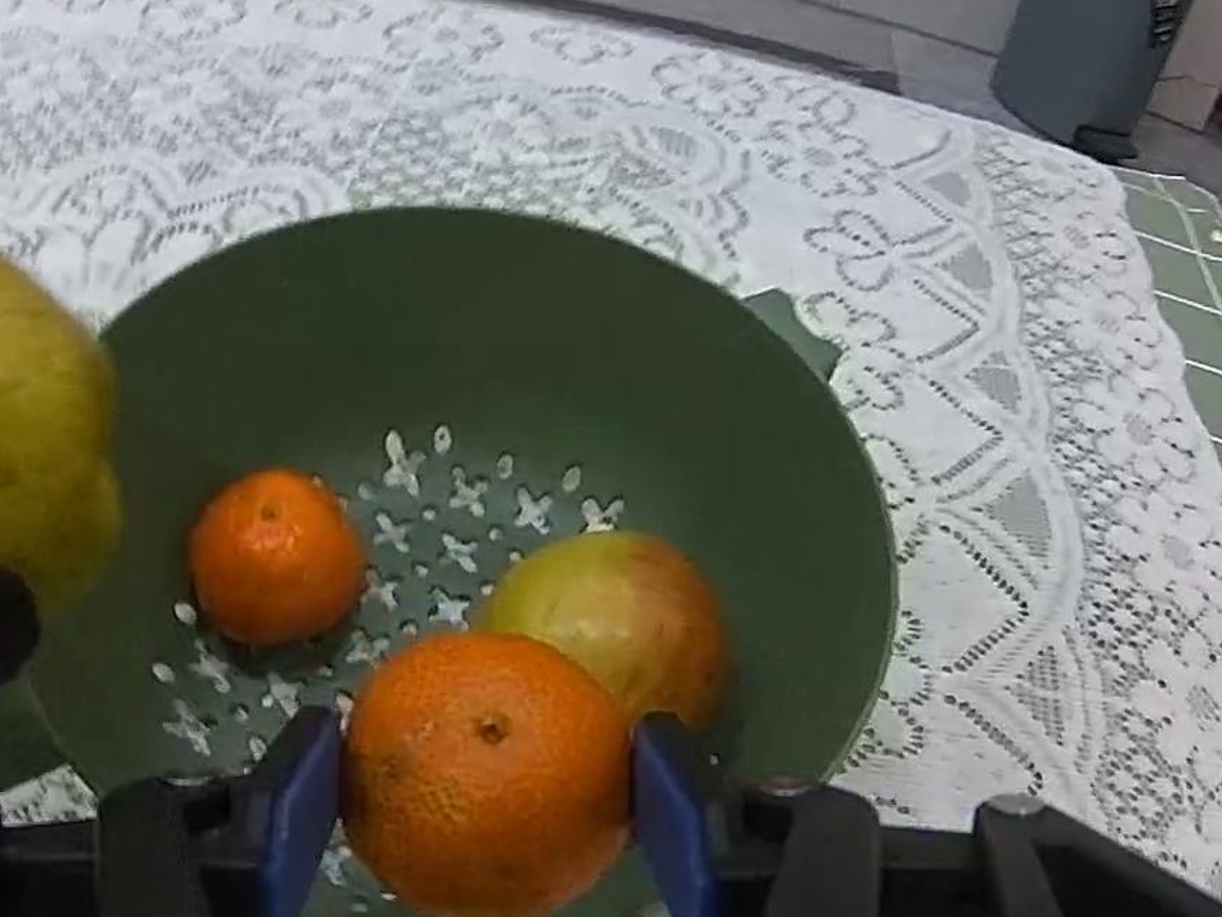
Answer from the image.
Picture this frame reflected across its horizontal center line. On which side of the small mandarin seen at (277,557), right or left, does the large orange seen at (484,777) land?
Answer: right
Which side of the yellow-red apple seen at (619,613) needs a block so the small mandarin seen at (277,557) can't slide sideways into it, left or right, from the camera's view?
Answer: left
